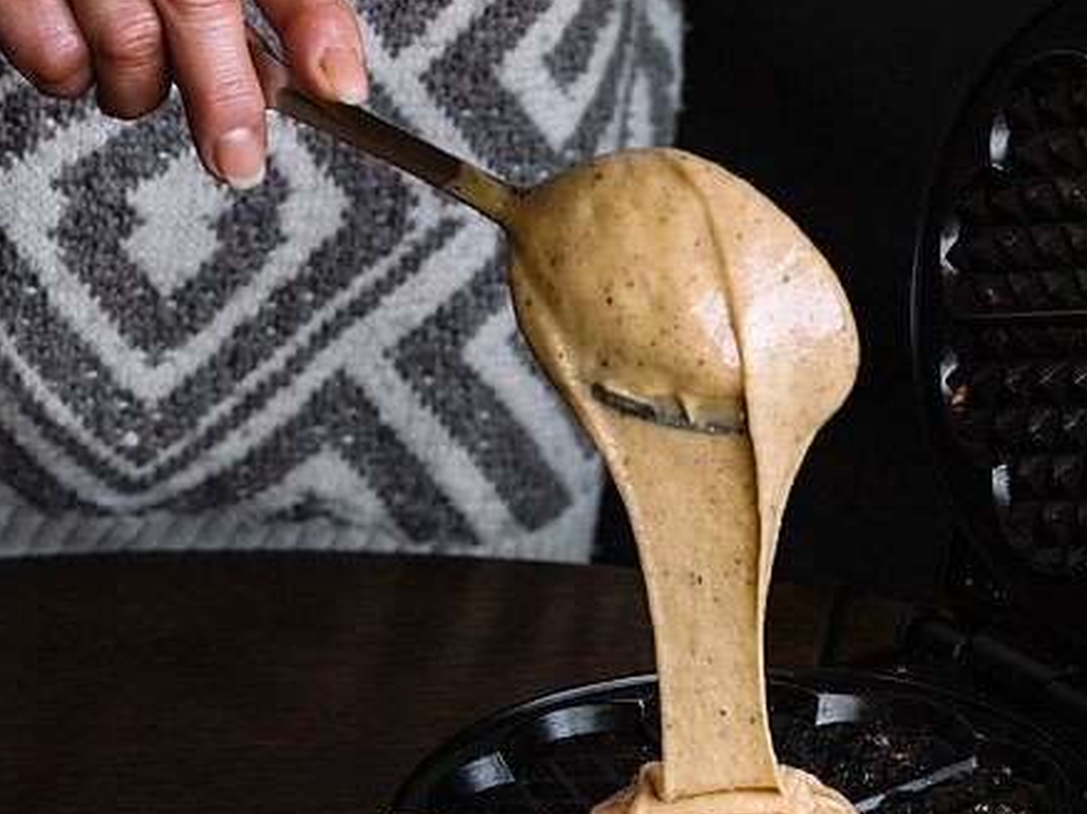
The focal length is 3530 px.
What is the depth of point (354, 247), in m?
1.354
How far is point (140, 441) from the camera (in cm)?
134.1
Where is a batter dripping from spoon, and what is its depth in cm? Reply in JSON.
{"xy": [700, 504], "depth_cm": 102.6}
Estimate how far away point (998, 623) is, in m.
1.098
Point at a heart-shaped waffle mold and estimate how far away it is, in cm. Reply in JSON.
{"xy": [876, 748], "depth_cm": 108.6}
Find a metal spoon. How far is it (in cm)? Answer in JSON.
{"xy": [466, 192], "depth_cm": 100.4}
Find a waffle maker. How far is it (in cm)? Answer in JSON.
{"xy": [1080, 499], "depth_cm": 107.3}
